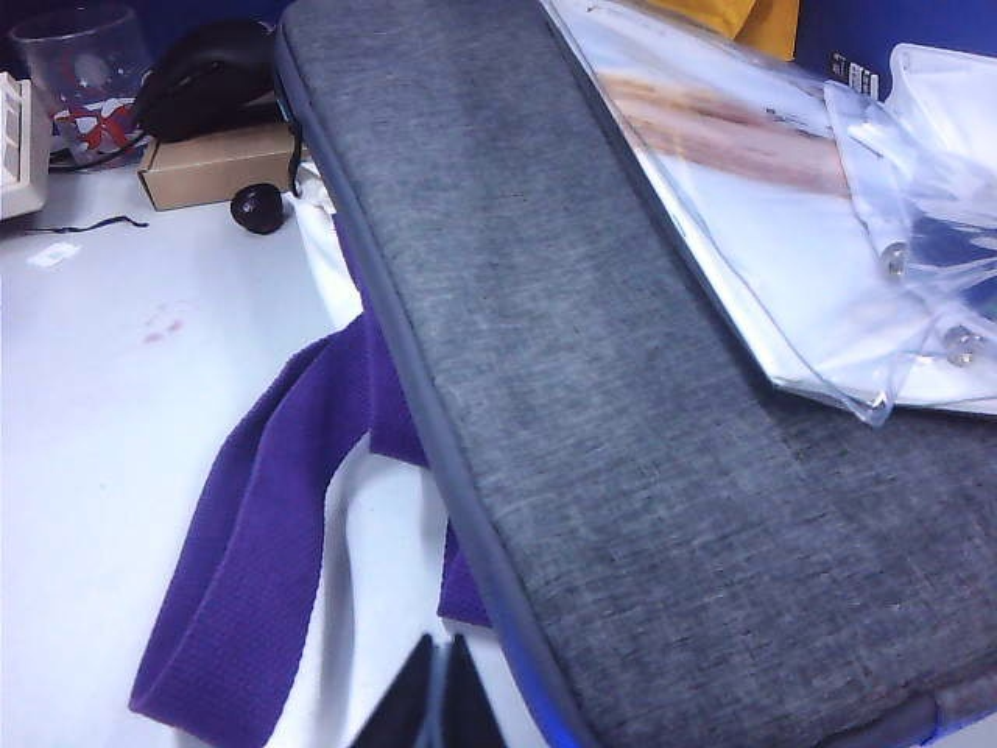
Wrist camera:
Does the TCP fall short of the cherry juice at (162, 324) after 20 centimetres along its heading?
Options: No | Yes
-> Yes
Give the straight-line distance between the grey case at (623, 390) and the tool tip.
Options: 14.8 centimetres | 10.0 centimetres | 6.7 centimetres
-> 10.0 centimetres
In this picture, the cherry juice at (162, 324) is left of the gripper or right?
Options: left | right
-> left
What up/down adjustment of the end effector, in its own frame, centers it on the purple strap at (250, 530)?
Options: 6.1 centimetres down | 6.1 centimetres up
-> 6.1 centimetres down
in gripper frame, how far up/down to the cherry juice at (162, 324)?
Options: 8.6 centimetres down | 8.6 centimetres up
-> 8.6 centimetres down
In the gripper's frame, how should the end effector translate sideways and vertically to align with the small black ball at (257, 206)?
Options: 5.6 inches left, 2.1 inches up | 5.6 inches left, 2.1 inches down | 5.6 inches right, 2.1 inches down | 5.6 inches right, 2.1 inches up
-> 5.6 inches left, 2.1 inches down
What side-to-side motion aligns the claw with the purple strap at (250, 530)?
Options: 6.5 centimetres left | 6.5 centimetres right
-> 6.5 centimetres left
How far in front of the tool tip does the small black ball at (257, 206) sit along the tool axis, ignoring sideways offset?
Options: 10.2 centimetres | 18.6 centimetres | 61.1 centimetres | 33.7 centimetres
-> 33.7 centimetres
